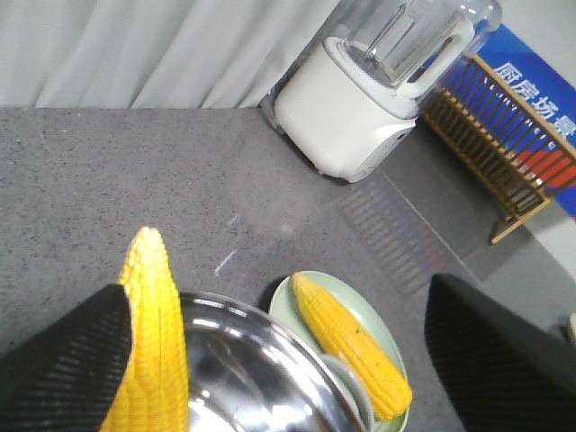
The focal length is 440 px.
Input: In the image seen by the wrist camera, must the arm shift upward or downward to aim at the corn cob at pixel column 340, row 335? Return JSON.
Output: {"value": "down"}
Input: Robot, how far are your fingertips from the green plate at pixel column 283, row 305 (centimetres)? Return JSON.
Output: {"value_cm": 38.7}
Input: sideways offset the corn cob at pixel column 340, row 335 vs gripper
In centimetres, please. Return JSON. Use signs: + is right.
Output: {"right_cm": 7.2}
